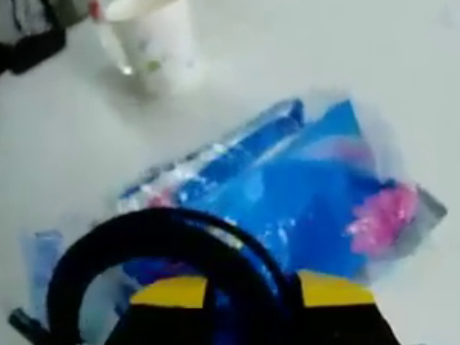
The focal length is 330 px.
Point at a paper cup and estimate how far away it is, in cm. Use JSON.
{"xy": [151, 20], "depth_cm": 20.9}
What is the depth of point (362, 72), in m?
0.25
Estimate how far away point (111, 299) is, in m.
0.14
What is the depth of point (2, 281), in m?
0.16
